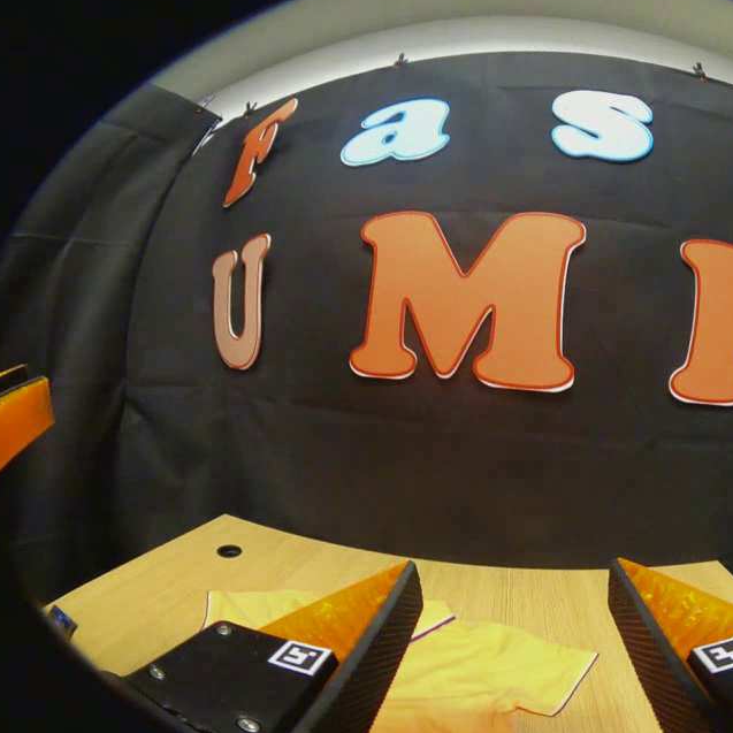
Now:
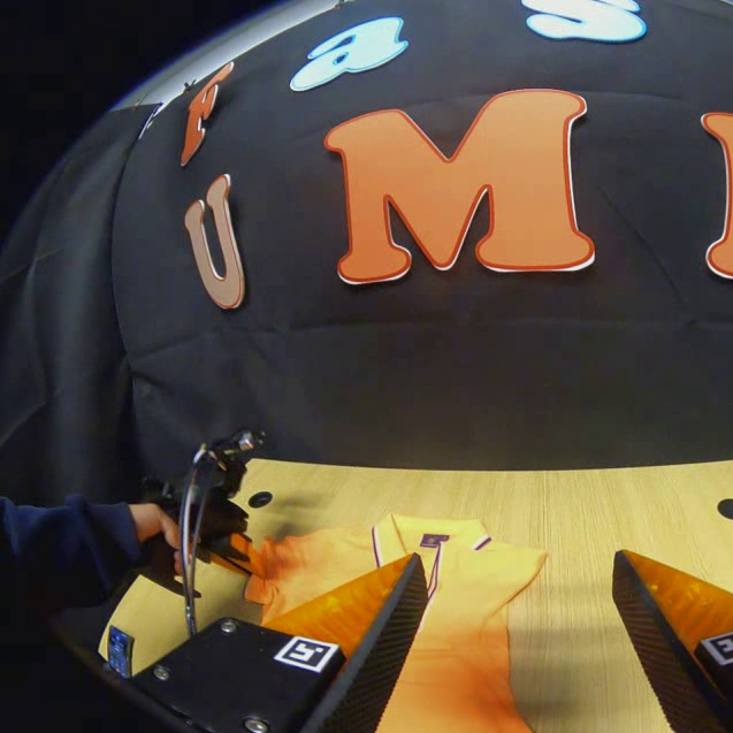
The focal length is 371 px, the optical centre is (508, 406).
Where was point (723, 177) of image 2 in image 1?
[691, 306]
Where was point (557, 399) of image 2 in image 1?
[526, 503]
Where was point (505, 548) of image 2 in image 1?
[470, 625]
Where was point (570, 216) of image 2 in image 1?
[557, 342]
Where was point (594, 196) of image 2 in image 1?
[580, 321]
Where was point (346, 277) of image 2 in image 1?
[356, 368]
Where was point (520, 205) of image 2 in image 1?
[517, 328]
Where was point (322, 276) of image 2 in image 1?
[334, 361]
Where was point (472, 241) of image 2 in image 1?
[472, 355]
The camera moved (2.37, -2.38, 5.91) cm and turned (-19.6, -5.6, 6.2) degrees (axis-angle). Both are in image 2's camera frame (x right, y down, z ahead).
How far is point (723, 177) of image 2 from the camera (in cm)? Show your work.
In image 1: (691, 306)
Lens distortion: too large to triangulate
Depth by eye ≈ 33.5 cm
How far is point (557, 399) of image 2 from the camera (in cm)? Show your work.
In image 1: (526, 503)
Lens distortion: too large to triangulate
Depth by eye ≈ 56.4 cm
